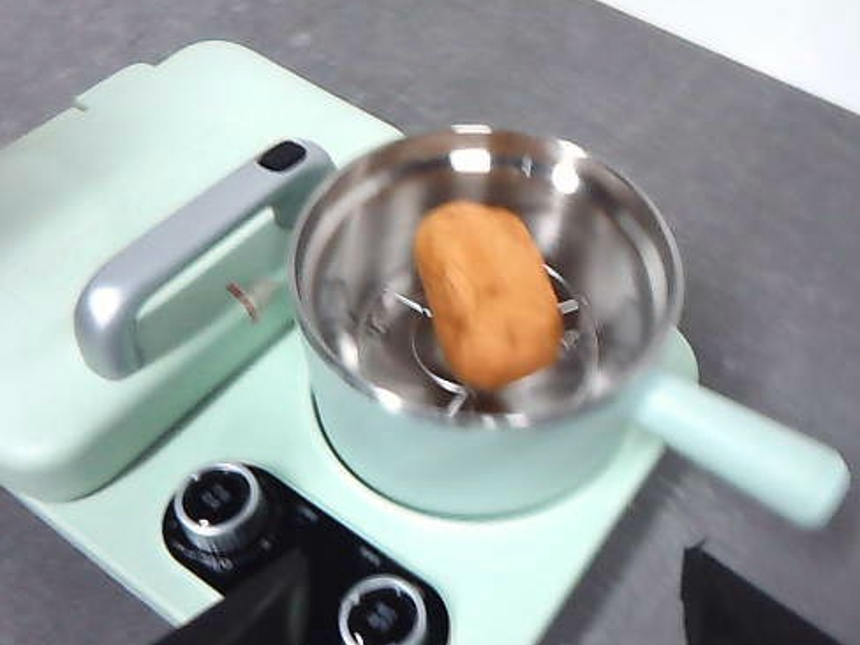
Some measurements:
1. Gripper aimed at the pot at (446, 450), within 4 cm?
no
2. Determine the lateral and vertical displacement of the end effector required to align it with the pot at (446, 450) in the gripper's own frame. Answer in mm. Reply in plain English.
To center the pot at (446, 450) on the tool axis, the gripper moves 18 mm to the left and 56 mm down.
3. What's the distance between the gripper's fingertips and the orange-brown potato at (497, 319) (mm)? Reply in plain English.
Straight-line range from the fingertips to the orange-brown potato at (497, 319): 193 mm.
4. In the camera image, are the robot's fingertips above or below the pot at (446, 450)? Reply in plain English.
In the camera image, the robot's fingertips are below the pot at (446, 450).
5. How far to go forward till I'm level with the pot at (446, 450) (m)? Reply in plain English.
The pot at (446, 450) lies ahead of the gripper tips, along the gripper axis, by 0.160 m.
